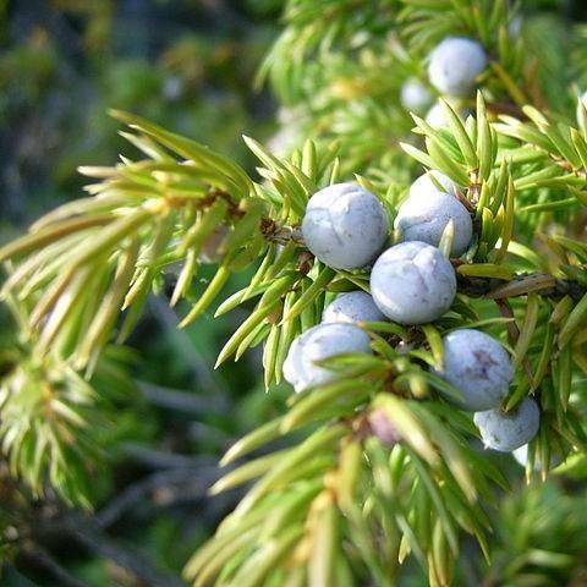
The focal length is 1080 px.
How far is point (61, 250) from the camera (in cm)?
9.1
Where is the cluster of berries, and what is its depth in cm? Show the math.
Position in the image: (406, 296)
Endpoints: (325, 188), (516, 448)
Span in the image = √((516 - 325)² + (448 - 188)²) = 323 px
True span ≈ 2.9 cm
Depth = focal length · true span / span in the image = 1080 · 2.9 / 323 = 9.7 cm
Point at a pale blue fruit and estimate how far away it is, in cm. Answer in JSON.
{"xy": [321, 351], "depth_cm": 9.3}
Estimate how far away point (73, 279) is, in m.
0.088
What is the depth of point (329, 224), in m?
0.098
